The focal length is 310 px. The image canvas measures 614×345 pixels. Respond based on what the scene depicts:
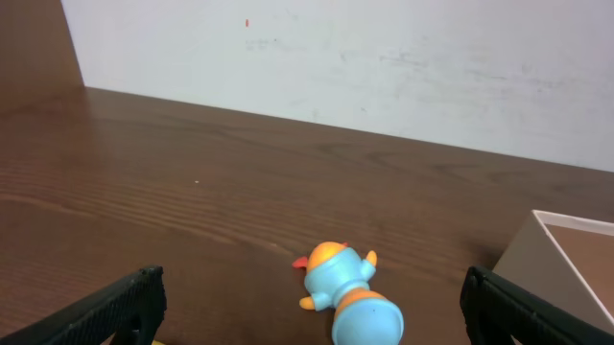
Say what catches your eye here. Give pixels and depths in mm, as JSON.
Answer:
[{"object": "blue toy", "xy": [345, 291], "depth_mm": 251}]

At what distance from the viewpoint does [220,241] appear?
0.33 m

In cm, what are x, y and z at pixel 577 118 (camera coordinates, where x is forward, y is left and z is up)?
(54.1, -46.9, 9.6)

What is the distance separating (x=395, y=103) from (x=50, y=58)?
2.083 ft

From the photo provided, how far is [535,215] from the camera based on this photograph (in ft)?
0.85

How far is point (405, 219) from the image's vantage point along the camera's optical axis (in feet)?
1.29

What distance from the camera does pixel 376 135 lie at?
1.957ft

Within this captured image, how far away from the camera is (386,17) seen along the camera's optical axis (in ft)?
1.62

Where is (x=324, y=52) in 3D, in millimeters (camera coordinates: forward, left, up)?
(535, -26, 208)

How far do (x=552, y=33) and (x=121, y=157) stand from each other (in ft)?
2.20

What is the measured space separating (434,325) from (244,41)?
0.51 meters

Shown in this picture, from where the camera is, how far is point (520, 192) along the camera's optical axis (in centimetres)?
48.7

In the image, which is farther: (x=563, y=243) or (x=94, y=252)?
(x=94, y=252)

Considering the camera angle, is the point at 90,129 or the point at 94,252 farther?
the point at 90,129

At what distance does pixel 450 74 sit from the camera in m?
0.53

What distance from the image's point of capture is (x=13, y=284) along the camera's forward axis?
25.9cm

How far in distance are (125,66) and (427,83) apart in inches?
22.36

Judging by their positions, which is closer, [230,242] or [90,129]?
[230,242]
